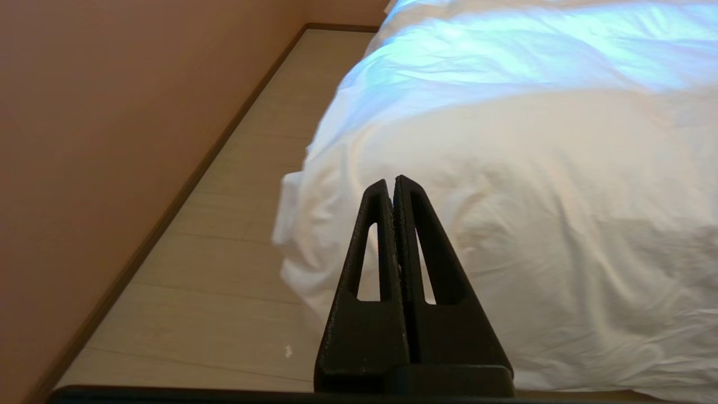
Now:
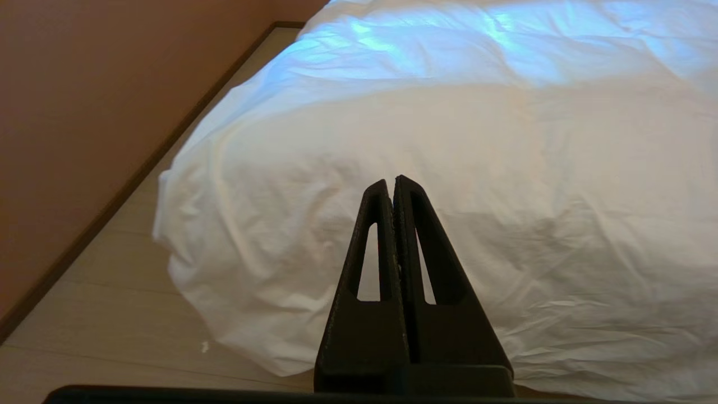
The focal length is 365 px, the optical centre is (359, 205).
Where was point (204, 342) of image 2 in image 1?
[287, 346]
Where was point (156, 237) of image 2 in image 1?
[277, 240]
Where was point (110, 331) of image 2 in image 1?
[189, 334]
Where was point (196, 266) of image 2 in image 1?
[322, 271]
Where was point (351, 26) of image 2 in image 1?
[442, 29]
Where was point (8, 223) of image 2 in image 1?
[91, 223]
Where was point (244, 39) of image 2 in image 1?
[282, 40]
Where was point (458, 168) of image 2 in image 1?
[609, 174]
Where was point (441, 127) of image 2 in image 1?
[583, 133]
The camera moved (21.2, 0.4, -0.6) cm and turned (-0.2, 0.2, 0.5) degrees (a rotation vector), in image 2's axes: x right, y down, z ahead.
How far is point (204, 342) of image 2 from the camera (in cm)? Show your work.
In image 1: (287, 346)
Lens distortion: small
Without the rotation = (287, 346) rotated by (0.2, -0.2, -0.5) degrees = (287, 345)
Disparity in x = 287 − 204 = 83 px
Pixels from centre = 287 − 359 = -72 px
Depth = (focal length × move right − pixels from centre × move ahead) ÷ disparity = (365 × 21.2 − (-72) × (-0.6)) ÷ 83 = (7738 − 43.2) ÷ 83 = 7694.8 ÷ 83 = 92.7 cm
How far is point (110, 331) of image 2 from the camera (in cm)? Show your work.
In image 1: (189, 334)
Lens distortion: small
Without the rotation = (189, 334) rotated by (0.2, -0.2, -0.5) degrees = (189, 334)
Disparity in x = 189 − 110 = 79 px
Pixels from centre = 189 − 359 = -170 px
Depth = (focal length × move right − pixels from centre × move ahead) ÷ disparity = (365 × 21.2 − (-170) × (-0.6)) ÷ 79 = (7738 − 102) ÷ 79 = 7636 ÷ 79 = 96.7 cm
